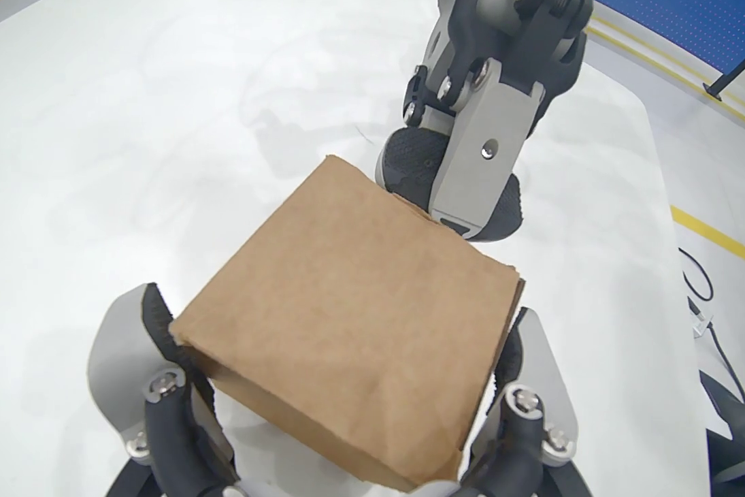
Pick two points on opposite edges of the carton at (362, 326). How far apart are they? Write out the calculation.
True span: about 8.1 cm
Edges: (240, 248), (479, 401)
Span in the image = sqrt((479 - 240)^2 + (401 - 248)^2) = 284 px
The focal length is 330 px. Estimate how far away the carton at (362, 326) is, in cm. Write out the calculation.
Distance = focal length * true span / span in the image = 330 * 8.1 / 284 = 9.4 cm
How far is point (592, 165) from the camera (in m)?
0.304
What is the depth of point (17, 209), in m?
0.159
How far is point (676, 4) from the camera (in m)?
1.927
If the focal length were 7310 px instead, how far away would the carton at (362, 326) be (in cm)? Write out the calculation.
Distance = focal length * true span / span in the image = 7310 * 8.1 / 284 = 208.5 cm
